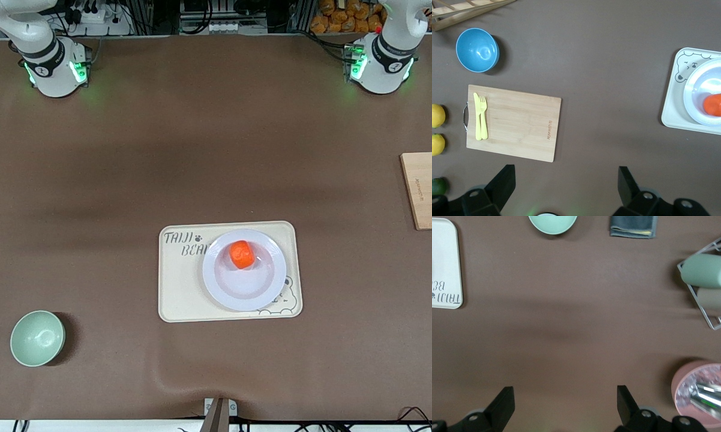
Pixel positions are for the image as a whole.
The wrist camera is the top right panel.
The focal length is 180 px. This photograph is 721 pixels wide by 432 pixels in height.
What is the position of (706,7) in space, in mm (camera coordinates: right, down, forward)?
(397, -318, 538)

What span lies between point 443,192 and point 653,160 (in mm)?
799

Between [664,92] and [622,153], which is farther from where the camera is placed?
[622,153]

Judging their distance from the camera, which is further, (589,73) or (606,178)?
(606,178)

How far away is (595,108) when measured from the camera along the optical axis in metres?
0.606

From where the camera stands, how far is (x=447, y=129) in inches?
25.43

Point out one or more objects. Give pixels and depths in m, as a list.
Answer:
- plate [698, 88]: 0.574 m

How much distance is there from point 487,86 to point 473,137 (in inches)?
7.64

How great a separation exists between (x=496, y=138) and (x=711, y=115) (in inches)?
29.03

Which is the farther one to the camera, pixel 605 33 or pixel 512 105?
pixel 512 105

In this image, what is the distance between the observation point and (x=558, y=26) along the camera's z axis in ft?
1.865

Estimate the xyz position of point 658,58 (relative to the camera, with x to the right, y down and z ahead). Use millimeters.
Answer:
(265, -168, 570)

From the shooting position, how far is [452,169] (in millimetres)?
672

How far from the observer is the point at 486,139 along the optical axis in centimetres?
63.3

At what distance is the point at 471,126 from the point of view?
627 millimetres

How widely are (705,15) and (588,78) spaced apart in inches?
16.18

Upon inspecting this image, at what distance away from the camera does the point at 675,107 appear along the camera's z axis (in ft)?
1.927

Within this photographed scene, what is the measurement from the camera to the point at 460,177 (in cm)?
67.5
